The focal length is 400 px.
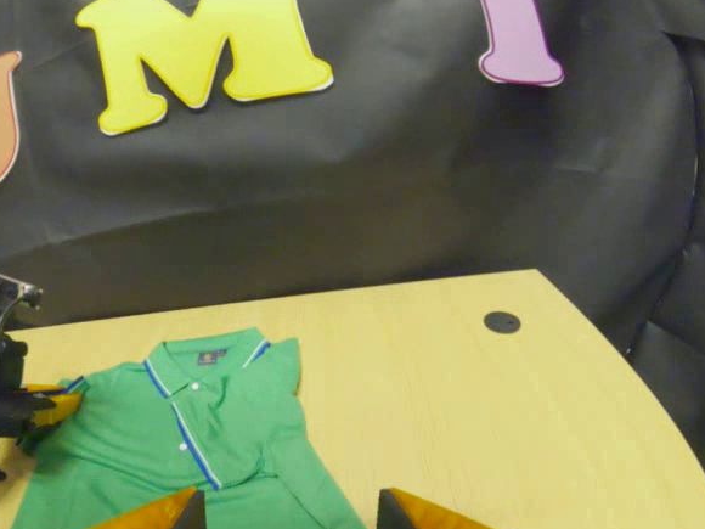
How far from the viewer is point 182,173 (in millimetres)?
510

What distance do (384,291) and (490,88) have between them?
1.314 feet

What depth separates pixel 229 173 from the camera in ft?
1.71

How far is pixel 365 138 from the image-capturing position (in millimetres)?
519

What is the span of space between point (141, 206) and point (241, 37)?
32.2 centimetres

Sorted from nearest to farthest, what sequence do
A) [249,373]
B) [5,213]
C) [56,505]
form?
[56,505], [249,373], [5,213]

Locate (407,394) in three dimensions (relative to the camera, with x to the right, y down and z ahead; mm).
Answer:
(64, 158, 402)

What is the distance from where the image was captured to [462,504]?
10.41 inches

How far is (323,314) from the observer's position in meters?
0.57

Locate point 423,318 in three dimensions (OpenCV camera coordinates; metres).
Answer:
(0.102, 0.083, 0.544)

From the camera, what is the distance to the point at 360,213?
1.887 feet

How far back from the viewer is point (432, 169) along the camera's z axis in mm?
551

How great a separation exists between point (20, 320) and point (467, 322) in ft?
2.72

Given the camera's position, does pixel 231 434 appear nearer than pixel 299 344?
Yes

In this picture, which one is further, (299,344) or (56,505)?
(299,344)

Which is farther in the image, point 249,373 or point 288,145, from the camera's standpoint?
point 288,145

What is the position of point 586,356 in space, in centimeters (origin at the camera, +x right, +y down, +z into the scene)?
(30.8, 11.7, 42.5)

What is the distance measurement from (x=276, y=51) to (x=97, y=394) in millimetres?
578

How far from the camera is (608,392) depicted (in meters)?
0.36

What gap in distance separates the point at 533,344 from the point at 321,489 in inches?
13.27

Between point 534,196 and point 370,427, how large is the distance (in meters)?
0.48

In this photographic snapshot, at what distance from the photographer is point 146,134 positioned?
477mm

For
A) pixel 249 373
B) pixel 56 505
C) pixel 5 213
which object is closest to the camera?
pixel 56 505
